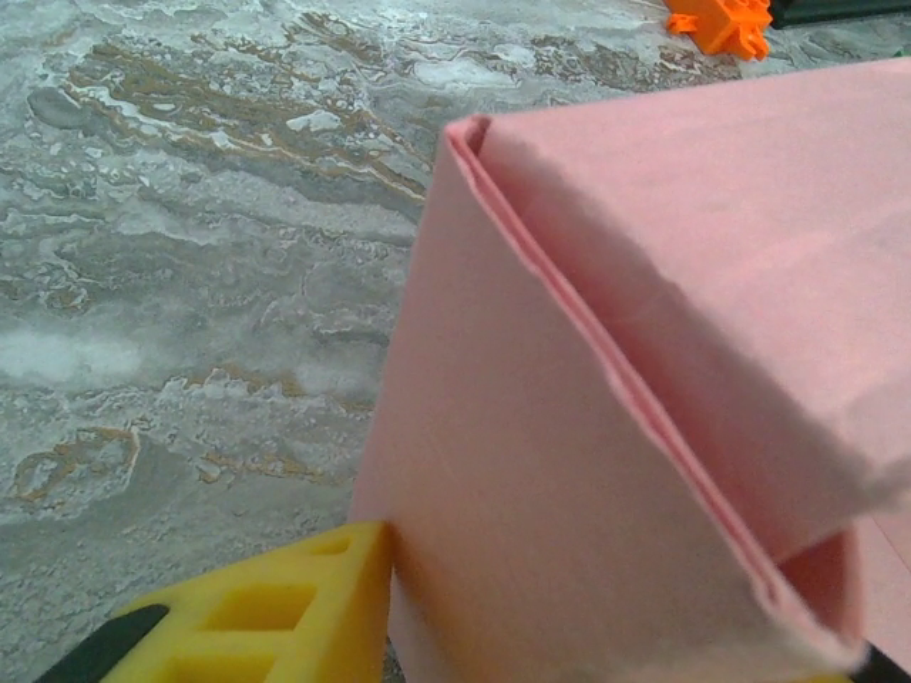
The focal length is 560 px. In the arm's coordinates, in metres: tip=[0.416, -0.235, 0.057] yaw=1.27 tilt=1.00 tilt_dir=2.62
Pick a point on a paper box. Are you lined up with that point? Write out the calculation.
Paper box: at (644, 411)
Spot straight below the gripper: (470, 552)
Gap right in the image ~ 0.001 m
Gap up in the image ~ 0.004 m
Image right, in the arm's axes = (cos(yaw), sin(yaw)) = (cos(1.27), sin(1.27)) = (0.296, 0.955)
Image up, in the arm's axes = (-sin(yaw), cos(yaw)) = (-0.955, 0.296)
Move = gap right * image right + gap up * image up = 0.001 * (0.296, 0.955) + 0.004 * (-0.955, 0.296) = (-0.004, 0.002) m
New position = tip + move = (0.416, -0.235) + (-0.004, 0.002) = (0.412, -0.233) m
Length of the move = sqrt((-0.004)**2 + 0.002**2) = 0.004 m
Lined up (within 0.02 m)? 0.004 < 0.02, so yes
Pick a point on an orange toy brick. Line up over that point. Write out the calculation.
Orange toy brick: at (719, 24)
Spot straight below the gripper: (470, 552)
Gap right in the image ~ 0.129 m
Gap up in the image ~ 0.241 m
Image right, in the arm's axes = (cos(yaw), sin(yaw)) = (cos(1.27), sin(1.27)) = (0.296, 0.955)
Image up, in the arm's axes = (-sin(yaw), cos(yaw)) = (-0.955, 0.296)
Move = gap right * image right + gap up * image up = 0.129 * (0.296, 0.955) + 0.241 * (-0.955, 0.296) = (-0.192, 0.195) m
New position = tip + move = (0.416, -0.235) + (-0.192, 0.195) = (0.224, -0.040) m
Length of the move = sqrt((-0.192)**2 + 0.195**2) = 0.274 m
Lined up before moving (within 0.02 m)? 0.274 >= 0.02, so no
